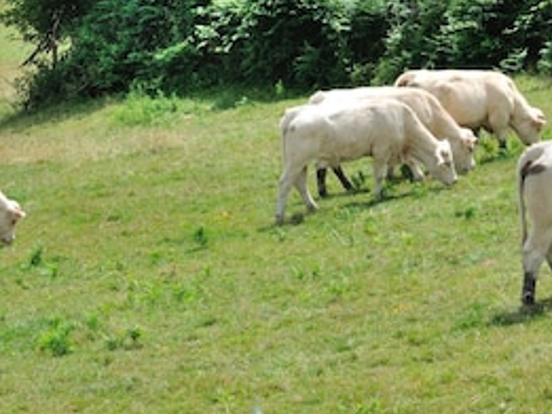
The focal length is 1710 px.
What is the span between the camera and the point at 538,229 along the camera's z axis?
51.4 feet

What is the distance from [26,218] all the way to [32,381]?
890 cm

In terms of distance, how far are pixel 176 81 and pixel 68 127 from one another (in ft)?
8.50

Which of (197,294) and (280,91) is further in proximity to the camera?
(280,91)

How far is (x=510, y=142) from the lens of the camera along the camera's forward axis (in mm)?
24538

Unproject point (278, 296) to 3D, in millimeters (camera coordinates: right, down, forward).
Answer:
(22, 949, 18106)

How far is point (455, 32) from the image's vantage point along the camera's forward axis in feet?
96.6

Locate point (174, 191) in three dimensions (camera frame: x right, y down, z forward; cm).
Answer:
(-147, -23, 2475)

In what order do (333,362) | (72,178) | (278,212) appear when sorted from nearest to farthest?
(333,362)
(278,212)
(72,178)

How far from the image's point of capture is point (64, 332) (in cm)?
1731

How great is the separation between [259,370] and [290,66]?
17.6 meters

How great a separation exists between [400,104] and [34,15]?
1829 centimetres

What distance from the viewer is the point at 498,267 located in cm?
1773

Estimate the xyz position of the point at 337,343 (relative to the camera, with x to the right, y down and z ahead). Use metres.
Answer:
(0.57, 1.27, 15.99)

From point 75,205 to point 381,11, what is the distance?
27.2ft

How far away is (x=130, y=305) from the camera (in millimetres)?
18540

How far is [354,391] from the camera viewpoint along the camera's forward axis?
1431cm

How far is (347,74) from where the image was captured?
30778 millimetres

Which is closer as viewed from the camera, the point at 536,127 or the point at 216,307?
the point at 216,307

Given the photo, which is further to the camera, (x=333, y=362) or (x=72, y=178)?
(x=72, y=178)

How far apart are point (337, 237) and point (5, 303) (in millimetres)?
3942

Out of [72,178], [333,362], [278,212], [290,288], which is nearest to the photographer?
[333,362]

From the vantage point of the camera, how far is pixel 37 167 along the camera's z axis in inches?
1136
